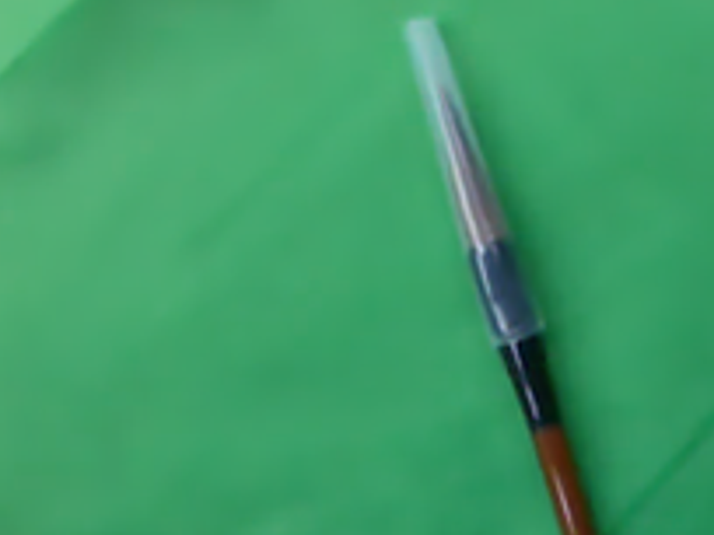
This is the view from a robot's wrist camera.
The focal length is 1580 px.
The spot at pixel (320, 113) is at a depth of 337 mm.
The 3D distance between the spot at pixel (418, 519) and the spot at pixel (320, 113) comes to 89 mm.
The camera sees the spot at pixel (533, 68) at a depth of 330 mm.
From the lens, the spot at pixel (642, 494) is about 333 mm away.
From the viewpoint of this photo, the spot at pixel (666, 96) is 327 mm away.
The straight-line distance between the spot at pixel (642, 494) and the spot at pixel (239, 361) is 91 mm.
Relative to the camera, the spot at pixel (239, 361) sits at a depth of 343 mm.
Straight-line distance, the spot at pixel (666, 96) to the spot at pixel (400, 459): 96 mm.
